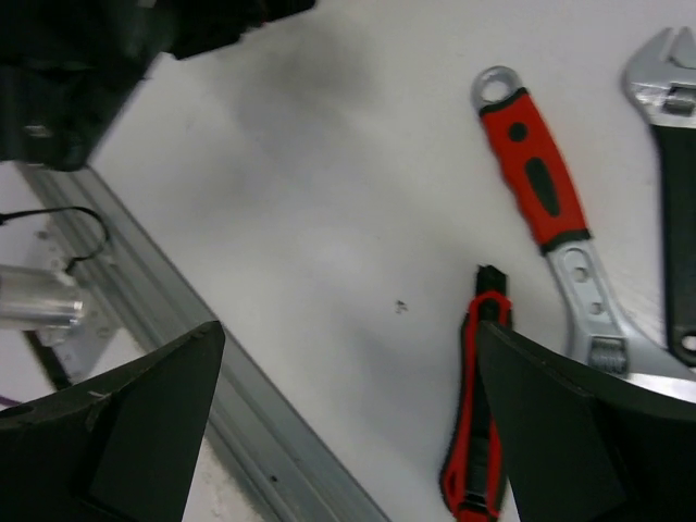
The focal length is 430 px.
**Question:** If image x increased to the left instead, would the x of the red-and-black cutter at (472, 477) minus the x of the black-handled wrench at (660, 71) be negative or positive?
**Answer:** positive

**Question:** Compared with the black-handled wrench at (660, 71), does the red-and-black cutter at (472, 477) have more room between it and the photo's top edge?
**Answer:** yes

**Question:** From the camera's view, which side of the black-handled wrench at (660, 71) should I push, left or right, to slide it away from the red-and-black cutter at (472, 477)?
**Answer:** left

